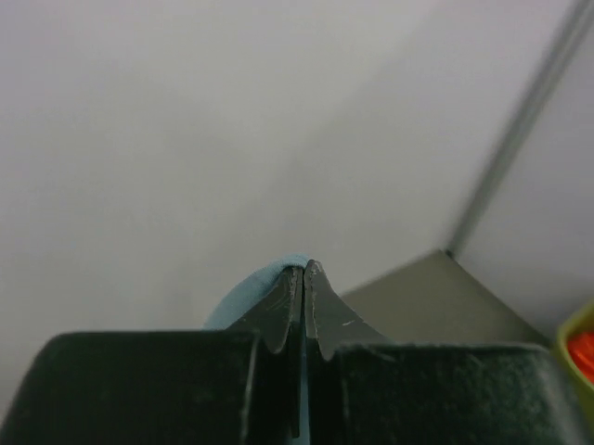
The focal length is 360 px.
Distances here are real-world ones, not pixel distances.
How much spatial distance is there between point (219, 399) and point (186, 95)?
1.167 feet

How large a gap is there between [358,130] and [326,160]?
6.3cm

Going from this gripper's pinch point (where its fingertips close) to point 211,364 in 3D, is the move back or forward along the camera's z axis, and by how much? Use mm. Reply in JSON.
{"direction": "back", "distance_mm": 117}

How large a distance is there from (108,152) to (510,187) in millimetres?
802

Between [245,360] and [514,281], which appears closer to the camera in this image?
[245,360]

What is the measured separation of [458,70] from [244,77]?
0.37m

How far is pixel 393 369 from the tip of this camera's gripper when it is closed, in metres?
0.12

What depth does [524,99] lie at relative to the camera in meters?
0.72

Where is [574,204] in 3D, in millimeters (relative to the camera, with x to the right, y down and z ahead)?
(542, -37, 713)

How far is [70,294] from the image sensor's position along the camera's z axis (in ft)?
1.34

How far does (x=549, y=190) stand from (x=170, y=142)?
747 mm

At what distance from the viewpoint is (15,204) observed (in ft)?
1.04

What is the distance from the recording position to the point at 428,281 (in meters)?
0.85

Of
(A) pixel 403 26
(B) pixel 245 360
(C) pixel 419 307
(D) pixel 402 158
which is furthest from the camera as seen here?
(C) pixel 419 307

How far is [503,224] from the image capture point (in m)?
0.85

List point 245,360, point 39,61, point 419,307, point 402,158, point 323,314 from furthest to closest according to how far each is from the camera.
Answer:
point 419,307 > point 402,158 > point 39,61 > point 323,314 > point 245,360

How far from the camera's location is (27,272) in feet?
1.19

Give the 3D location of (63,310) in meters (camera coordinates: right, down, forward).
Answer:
(-0.277, 0.101, 0.417)

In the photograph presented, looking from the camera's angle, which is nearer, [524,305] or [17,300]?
[17,300]

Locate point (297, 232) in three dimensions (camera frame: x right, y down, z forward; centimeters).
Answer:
(-0.7, 1.5, 58.2)

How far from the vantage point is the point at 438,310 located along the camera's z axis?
2.597 feet

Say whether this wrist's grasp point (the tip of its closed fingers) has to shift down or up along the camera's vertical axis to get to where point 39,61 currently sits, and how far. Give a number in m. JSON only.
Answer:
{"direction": "up", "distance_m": 0.139}

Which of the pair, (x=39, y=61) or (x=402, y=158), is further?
(x=402, y=158)

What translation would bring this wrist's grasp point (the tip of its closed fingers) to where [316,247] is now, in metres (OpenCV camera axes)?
(0.024, 0.023, 0.490)

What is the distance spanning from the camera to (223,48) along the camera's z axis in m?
0.34

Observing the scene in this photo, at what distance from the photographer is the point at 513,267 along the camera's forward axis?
858 mm

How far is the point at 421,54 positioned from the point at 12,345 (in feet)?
2.04
